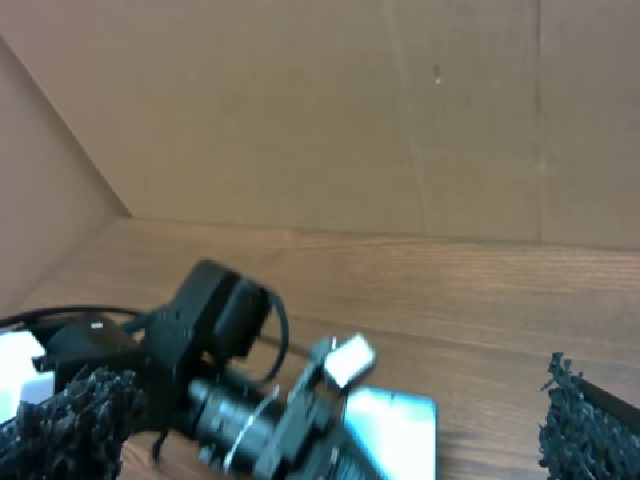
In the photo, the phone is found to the right of the gripper.
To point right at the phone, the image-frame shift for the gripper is down.
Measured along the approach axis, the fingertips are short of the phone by 16.8 centimetres.
